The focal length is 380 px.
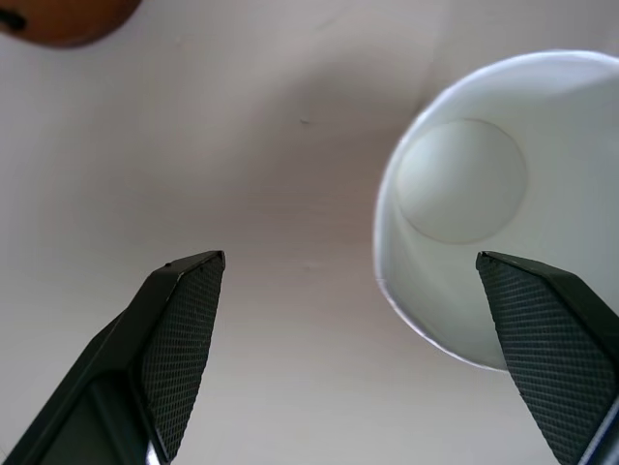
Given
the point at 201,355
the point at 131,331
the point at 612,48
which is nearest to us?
the point at 131,331

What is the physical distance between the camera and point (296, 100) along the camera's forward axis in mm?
160

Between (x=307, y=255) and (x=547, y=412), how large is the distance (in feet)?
0.353

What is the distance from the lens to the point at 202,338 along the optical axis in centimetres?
8.8

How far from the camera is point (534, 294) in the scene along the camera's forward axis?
78mm

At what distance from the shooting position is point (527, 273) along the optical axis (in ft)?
0.264

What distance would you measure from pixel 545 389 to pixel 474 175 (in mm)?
101

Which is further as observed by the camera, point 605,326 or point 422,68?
point 422,68

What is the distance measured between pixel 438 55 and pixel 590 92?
2.97 inches

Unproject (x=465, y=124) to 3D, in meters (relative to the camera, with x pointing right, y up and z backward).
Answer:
(0.063, 0.044, -0.152)

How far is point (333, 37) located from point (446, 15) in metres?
0.045

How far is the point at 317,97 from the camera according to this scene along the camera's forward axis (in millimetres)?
159

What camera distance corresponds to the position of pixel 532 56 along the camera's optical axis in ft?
0.249

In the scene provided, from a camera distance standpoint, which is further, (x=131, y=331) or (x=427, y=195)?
(x=427, y=195)

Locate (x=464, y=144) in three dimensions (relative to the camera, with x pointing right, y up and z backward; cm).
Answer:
(6.3, 3.6, -15.4)

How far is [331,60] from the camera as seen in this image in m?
0.155

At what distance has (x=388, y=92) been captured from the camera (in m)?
0.156

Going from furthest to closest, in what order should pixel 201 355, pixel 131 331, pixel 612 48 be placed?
pixel 612 48 → pixel 201 355 → pixel 131 331

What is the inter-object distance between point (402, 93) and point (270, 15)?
0.063 metres

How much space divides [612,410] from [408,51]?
13.8 cm

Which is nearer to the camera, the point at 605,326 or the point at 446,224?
the point at 605,326

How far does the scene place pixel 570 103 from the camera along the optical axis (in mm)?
97

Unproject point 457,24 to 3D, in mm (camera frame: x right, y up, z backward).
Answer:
(58, 83, -148)
